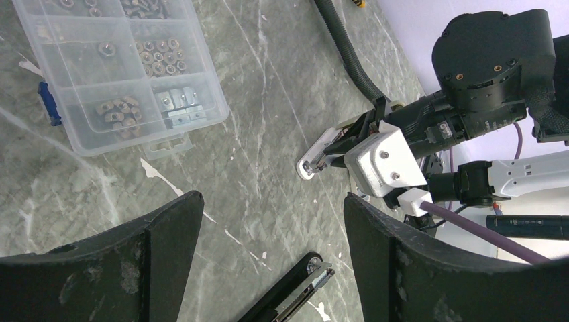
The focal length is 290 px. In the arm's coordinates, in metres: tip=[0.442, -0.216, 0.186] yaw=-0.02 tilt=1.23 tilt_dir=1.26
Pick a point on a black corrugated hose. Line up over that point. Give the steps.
Black corrugated hose: at (366, 86)
Spot straight below the gripper: (164, 212)
Error right in the picture: about 0.324 m
Error up in the picture: about 0.242 m
Picture right, in the arm's axes = (cos(yaw), sin(yaw)) = (cos(-0.02), sin(-0.02)) = (1.000, -0.020)
Picture up, in the arm's axes = (-sin(yaw), cos(yaw)) = (0.020, 1.000)
Move = error right * picture right + error up * picture up = 0.324 * (1.000, -0.020) + 0.242 * (0.020, 1.000) = (0.329, 0.236) m
Target = tip + move = (0.442, -0.216) + (0.329, 0.236) = (0.771, 0.020) m
Length of the move = sqrt(0.329^2 + 0.236^2) = 0.405 m
Lined up before the move (within 0.02 m)? 0.405 >= 0.02, so no
